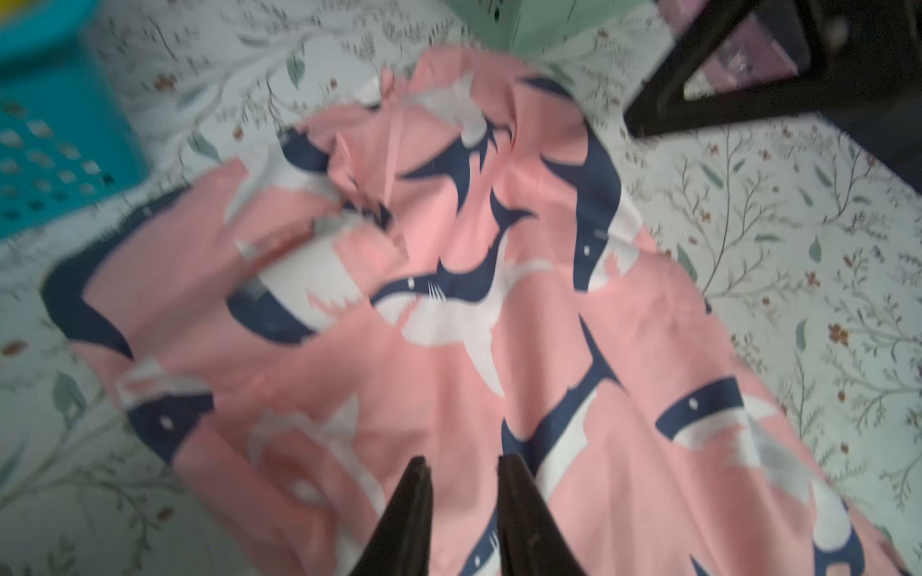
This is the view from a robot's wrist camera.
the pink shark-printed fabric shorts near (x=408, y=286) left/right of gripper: left
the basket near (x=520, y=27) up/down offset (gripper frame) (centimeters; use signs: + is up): 15.1
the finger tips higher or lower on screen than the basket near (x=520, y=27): lower
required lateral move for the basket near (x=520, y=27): right
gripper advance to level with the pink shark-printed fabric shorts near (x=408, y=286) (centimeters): 10.7
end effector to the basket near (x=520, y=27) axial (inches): 11.6
